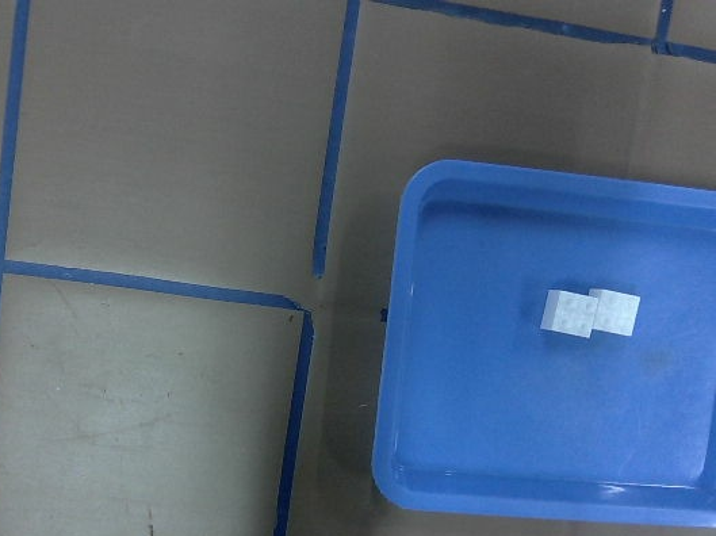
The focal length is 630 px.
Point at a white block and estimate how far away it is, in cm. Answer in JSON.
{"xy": [570, 311], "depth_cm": 47.6}
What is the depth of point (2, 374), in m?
0.467
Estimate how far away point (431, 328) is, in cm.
48.4
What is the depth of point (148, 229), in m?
0.465
